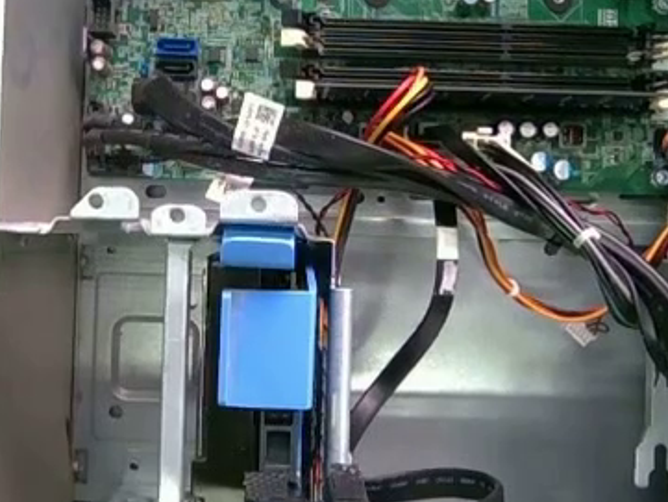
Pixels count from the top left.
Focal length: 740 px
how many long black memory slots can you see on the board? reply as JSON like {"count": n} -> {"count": 2}
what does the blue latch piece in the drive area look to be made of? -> plastic
Which one is more in the foreground, the point at 84,191 or the point at 337,373? -> point at 337,373
what depth is the spot at 132,371 at
Report lengths in centimeters. Leave out the unit. -> 31.2
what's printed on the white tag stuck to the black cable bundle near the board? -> a square 2D barcode and small text
